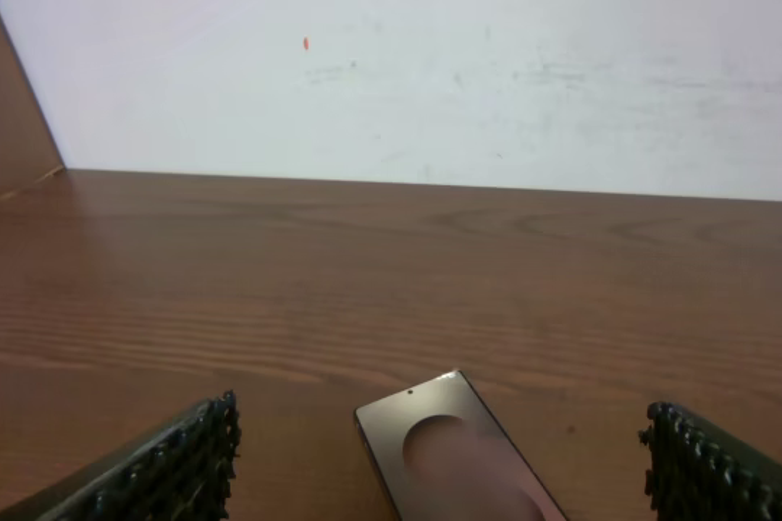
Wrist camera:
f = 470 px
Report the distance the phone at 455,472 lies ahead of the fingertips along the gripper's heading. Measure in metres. Around 0.108m to go.
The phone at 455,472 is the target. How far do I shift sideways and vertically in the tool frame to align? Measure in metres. You'd move 0.001m right and 0.144m down.
